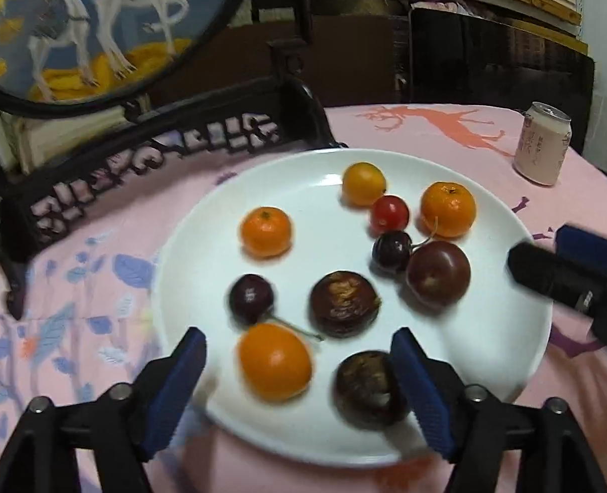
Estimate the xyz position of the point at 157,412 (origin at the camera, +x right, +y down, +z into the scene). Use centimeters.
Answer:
(-3.9, 4.4, 6.7)

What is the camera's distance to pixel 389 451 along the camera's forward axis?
0.100 meters

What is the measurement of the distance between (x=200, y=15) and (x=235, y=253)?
0.229 m

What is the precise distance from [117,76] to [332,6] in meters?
0.943

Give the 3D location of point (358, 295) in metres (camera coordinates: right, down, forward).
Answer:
(0.030, 0.027, 0.165)

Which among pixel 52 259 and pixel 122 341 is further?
pixel 52 259

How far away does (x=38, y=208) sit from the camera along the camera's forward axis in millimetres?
230

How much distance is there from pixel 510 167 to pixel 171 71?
398 millimetres

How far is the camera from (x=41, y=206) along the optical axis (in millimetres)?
231

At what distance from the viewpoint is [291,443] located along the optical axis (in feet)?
0.344

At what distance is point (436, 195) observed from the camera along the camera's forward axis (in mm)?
211

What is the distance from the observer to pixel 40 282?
0.223 meters

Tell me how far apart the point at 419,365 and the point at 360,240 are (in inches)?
5.76

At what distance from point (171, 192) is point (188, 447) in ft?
0.841

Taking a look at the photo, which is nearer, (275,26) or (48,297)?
(48,297)

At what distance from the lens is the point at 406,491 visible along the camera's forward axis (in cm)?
10.7

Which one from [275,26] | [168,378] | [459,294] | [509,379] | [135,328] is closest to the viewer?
[168,378]

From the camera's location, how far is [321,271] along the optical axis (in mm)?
210

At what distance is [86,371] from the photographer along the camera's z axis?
0.159m

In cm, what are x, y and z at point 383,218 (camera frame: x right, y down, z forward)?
(5.7, -2.0, 21.2)

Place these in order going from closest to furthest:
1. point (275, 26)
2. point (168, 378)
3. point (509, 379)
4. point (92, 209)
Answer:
point (168, 378) < point (509, 379) < point (92, 209) < point (275, 26)

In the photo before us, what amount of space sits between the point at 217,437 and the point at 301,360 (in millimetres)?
64

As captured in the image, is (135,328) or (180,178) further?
(180,178)
